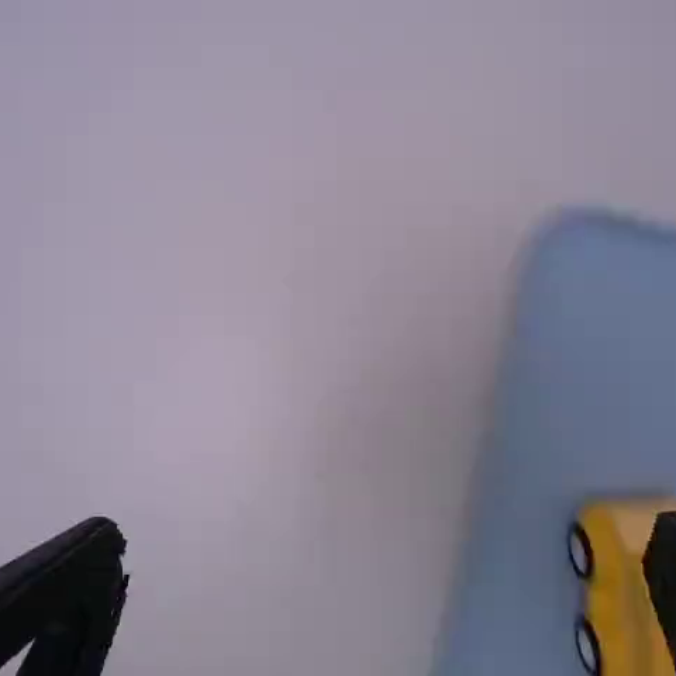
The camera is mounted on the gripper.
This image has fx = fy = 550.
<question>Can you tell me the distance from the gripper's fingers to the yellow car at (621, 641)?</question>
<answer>23.9 cm</answer>
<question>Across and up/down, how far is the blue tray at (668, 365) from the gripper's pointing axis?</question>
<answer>right by 16.5 cm, then down by 7.8 cm</answer>
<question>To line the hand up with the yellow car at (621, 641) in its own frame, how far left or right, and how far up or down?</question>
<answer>right by 11.7 cm, then down by 17.8 cm</answer>
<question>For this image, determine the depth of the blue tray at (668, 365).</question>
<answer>32.1 cm</answer>
